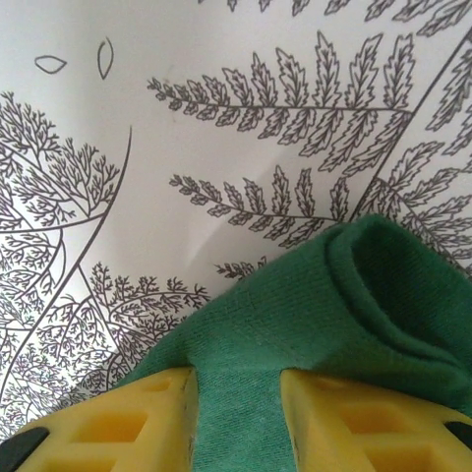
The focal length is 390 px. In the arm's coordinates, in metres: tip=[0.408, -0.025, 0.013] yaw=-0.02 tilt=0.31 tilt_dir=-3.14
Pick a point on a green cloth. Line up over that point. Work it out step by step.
Green cloth: pixel (363, 305)
Spot straight below the gripper: (245, 381)
Offset right in the image ≈ 0.023 m
Offset up in the image ≈ 0.029 m
Image right, in the arm's axes = (cos(yaw), sin(yaw)) = (cos(-0.02), sin(-0.02)) = (1.000, -0.020)
Image up, in the arm's axes = (-sin(yaw), cos(yaw)) = (0.020, 1.000)
Move = offset right × image right + offset up × image up = 0.023 × (1.000, -0.020) + 0.029 × (0.020, 1.000) = (0.024, 0.029) m
New position = tip + move = (0.408, -0.025) + (0.024, 0.029) = (0.432, 0.004) m
Length of the move = √(0.024² + 0.029²) = 0.038 m
Lined up already (within 0.02 m)? 0.038 ≥ 0.02, so no
